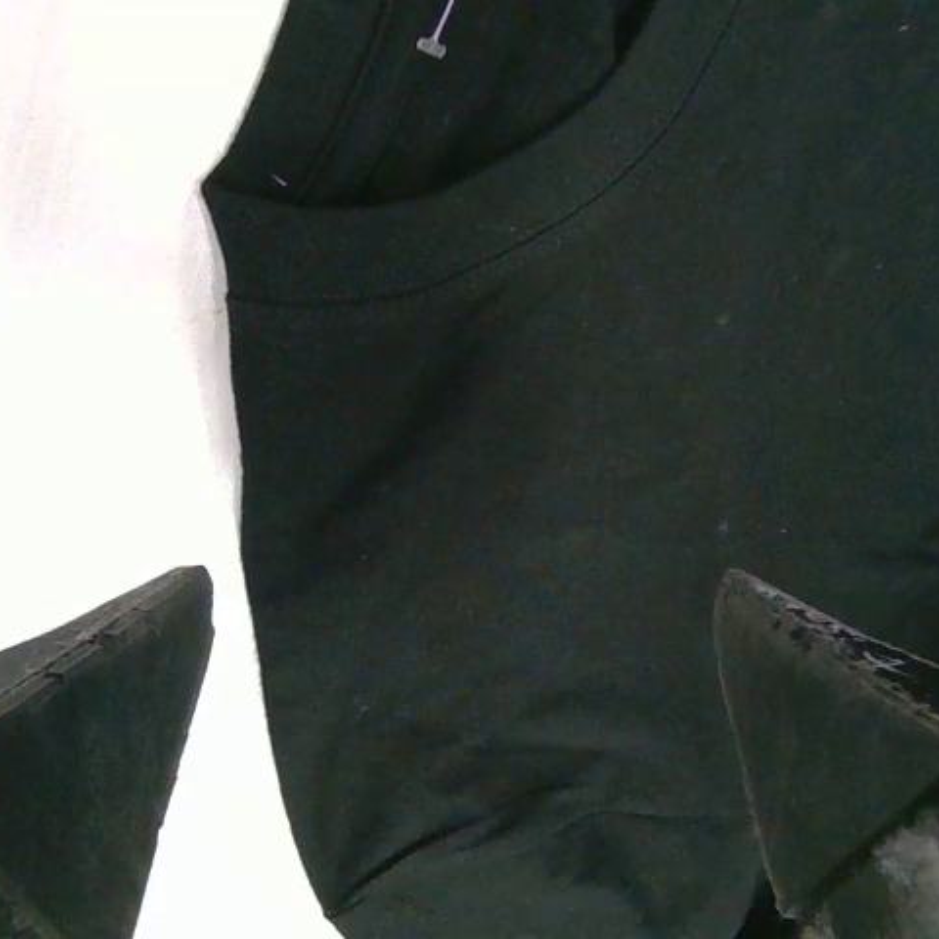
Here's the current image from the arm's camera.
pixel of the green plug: Not visible.
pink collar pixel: No pink collar in this image.
